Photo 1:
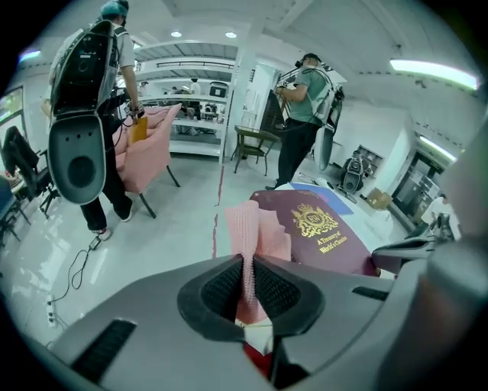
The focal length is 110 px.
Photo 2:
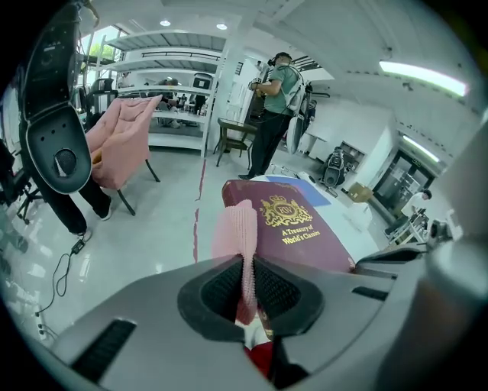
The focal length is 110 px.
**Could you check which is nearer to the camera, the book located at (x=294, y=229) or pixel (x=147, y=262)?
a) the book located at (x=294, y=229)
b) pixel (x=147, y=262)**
a

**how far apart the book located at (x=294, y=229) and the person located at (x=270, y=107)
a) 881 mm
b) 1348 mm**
b

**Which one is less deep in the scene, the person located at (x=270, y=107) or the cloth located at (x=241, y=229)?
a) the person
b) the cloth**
b

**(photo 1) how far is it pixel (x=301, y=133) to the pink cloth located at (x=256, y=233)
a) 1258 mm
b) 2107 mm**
a

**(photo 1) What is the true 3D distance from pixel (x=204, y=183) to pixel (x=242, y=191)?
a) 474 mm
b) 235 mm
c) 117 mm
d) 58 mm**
a

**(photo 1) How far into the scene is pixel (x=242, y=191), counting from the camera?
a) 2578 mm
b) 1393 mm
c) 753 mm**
b

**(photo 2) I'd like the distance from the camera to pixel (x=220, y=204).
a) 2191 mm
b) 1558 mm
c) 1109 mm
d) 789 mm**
c

